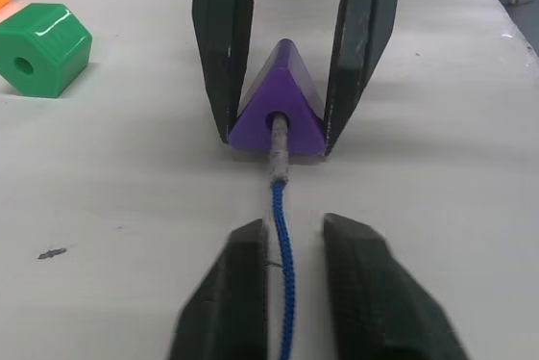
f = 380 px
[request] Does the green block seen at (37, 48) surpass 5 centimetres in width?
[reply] no
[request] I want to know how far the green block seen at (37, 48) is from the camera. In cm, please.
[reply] 14
